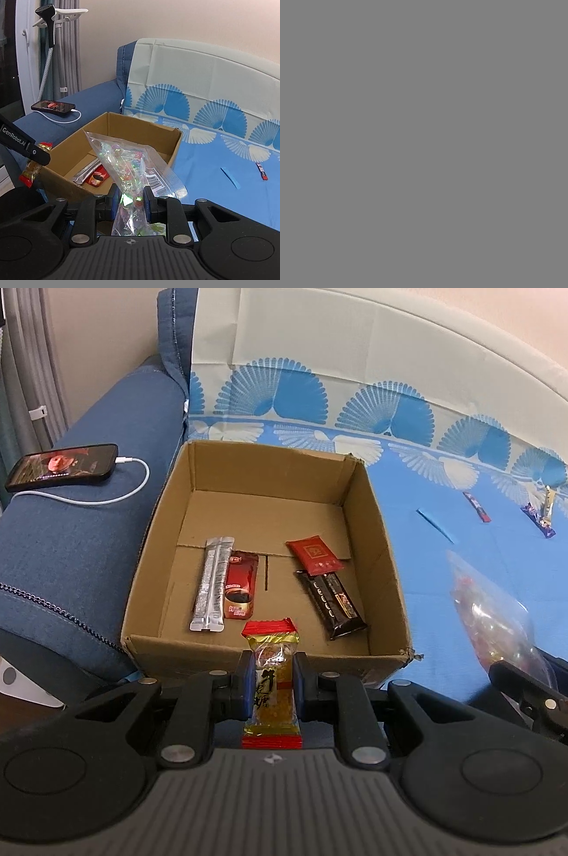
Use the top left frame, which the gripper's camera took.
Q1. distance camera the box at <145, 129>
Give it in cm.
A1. around 58.9 cm

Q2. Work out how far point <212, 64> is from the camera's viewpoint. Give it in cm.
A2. around 69.8 cm

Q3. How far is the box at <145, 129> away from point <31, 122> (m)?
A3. around 0.376 m

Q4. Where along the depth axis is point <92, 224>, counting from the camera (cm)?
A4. around 6.4 cm

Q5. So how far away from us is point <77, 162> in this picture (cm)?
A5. around 51.5 cm

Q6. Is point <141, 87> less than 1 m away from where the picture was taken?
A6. yes

